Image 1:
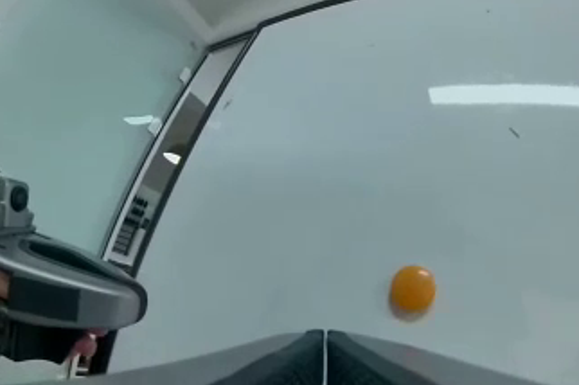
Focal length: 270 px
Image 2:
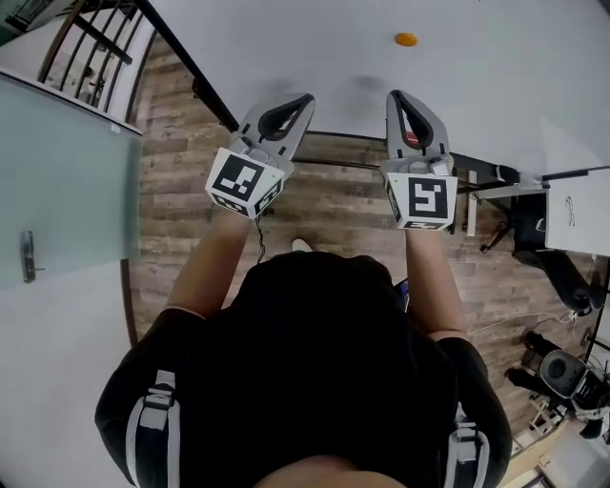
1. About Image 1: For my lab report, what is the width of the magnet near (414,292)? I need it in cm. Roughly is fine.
3cm
